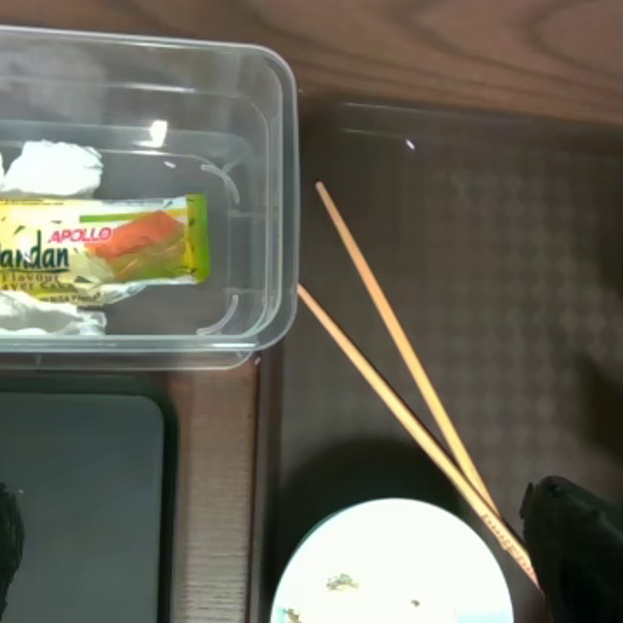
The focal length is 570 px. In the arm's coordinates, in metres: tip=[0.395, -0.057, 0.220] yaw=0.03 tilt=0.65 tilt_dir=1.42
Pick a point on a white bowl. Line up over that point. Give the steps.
White bowl: at (393, 564)
Going straight down, the gripper lands at: (210, 441)
Gap right in the image ≈ 0.099 m
Gap up in the image ≈ -0.065 m
Image right, in the arm's axes = (cos(yaw), sin(yaw)) = (cos(0.03), sin(0.03)) = (1.000, 0.030)
Image up, in the arm's axes = (-sin(yaw), cos(yaw)) = (-0.030, 1.000)
Move = gap right * image right + gap up * image up = 0.099 * (1.000, 0.030) + (-0.065) * (-0.030, 1.000) = (0.101, -0.062) m
Goal = tip + move = (0.395, -0.057) + (0.101, -0.062) = (0.496, -0.119) m
Length of the move = sqrt(0.101^2 + (-0.062)^2) = 0.119 m
Lined up to begin with (within 0.02 m)? 0.119 >= 0.02, so no
